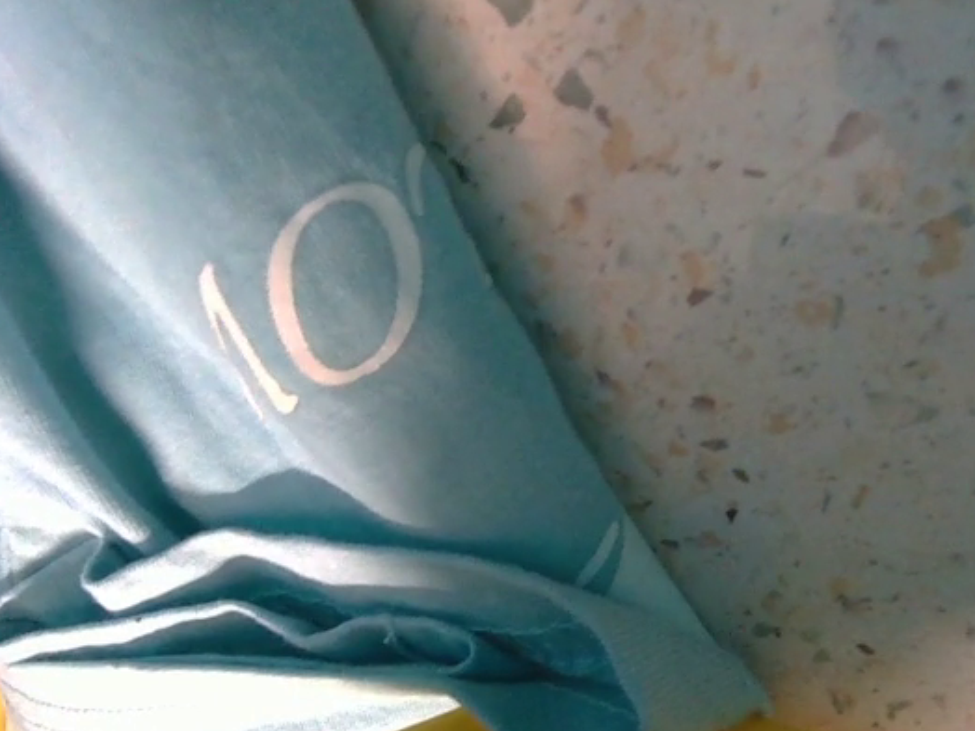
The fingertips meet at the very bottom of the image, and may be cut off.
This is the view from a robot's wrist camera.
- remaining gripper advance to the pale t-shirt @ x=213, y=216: 7 mm
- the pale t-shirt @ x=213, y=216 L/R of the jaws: left
